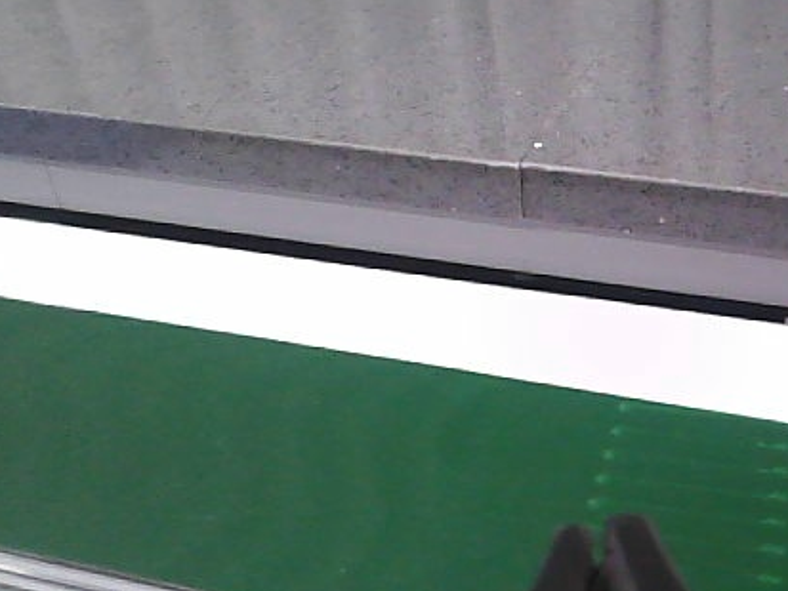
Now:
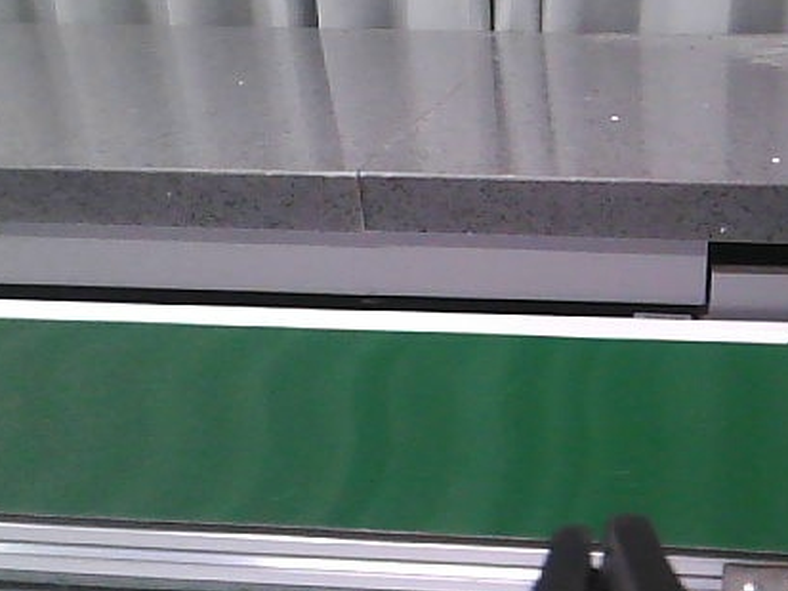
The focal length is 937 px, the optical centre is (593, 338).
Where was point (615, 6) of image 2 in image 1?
out of view
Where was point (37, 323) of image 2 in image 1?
[223, 338]
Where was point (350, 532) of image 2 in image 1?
out of view
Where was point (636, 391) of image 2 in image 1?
out of view
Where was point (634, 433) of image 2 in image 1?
[786, 558]
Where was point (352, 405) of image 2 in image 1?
[512, 483]
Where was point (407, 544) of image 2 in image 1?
out of view
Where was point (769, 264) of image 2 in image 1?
out of view
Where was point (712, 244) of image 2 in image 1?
out of view
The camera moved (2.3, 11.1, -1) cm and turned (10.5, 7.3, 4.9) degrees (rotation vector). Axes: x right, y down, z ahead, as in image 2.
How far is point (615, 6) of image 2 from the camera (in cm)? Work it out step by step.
Same point in image 1: out of view, so can't triangulate
Estimated depth: about 122.4 cm
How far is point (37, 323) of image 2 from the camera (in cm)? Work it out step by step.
Same point in image 1: (223, 338)
Lens distortion: small
Corrected for the turn = (223, 338) rotated by (-10.5, -7.3, -4.9) degrees = (76, 557)
Disparity in y = 557 - 323 = 234 px
Pixels from centre = 557 - 338 = 219 px
Depth = (focal length * move down - pixels from centre * move ahead) / disparity = (937 * 11.1 - 219 * (-1)) / 234 = (10400.7 - (-219)) / 234 = 10619.7 / 234 = 45.4 cm
